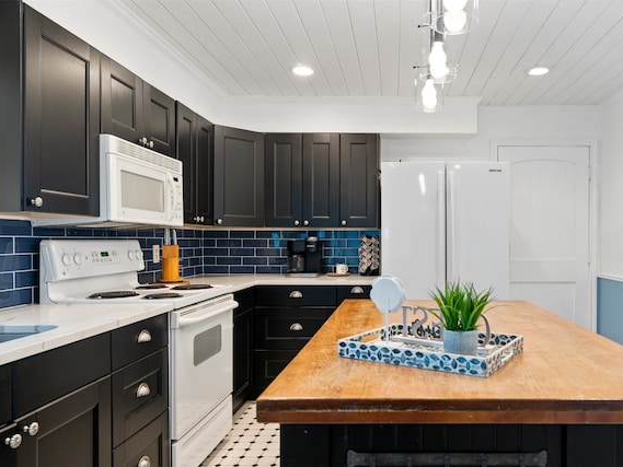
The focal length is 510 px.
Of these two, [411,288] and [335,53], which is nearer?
[335,53]

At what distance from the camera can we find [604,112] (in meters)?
4.44

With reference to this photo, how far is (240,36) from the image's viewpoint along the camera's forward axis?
9.72 feet

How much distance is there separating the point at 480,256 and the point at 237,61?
2204 mm

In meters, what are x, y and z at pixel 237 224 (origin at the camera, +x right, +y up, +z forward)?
(-0.57, 0.07, 3.90)

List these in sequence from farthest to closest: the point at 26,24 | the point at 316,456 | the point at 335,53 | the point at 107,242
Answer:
the point at 335,53 → the point at 107,242 → the point at 26,24 → the point at 316,456

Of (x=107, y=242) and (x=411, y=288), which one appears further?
(x=411, y=288)

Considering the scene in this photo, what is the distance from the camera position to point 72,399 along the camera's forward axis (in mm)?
1578

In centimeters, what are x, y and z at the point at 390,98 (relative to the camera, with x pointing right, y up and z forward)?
(65, 111, 424)

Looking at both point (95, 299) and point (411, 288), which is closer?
point (95, 299)

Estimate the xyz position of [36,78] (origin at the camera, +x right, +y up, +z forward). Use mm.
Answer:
(-971, 549, 1794)

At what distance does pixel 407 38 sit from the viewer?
2.98 metres

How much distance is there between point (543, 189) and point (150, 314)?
3.76 m

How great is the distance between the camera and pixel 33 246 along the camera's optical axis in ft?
7.39

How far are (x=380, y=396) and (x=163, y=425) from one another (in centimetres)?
155

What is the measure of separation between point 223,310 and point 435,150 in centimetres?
260

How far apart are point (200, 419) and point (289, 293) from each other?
1.32 meters

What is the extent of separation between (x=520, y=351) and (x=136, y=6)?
236 centimetres

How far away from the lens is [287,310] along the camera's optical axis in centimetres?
380

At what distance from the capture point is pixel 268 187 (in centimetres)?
412

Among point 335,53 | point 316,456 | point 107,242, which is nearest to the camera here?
point 316,456

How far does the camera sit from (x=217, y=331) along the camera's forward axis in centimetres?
289

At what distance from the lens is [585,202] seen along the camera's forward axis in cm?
455
